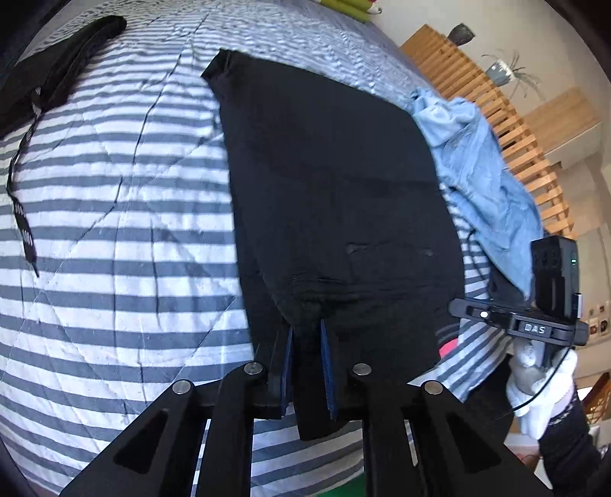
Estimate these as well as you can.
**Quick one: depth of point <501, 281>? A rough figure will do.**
About 12 in

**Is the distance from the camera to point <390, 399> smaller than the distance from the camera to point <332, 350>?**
Yes

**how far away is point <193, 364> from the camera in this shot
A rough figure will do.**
About 5 in

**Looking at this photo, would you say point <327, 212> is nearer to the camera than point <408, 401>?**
No

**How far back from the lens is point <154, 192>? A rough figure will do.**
About 5 in

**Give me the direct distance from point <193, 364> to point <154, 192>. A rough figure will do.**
About 5 in

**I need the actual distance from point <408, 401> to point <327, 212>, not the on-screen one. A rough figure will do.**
About 5 in

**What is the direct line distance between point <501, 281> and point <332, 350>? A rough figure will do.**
About 16 in

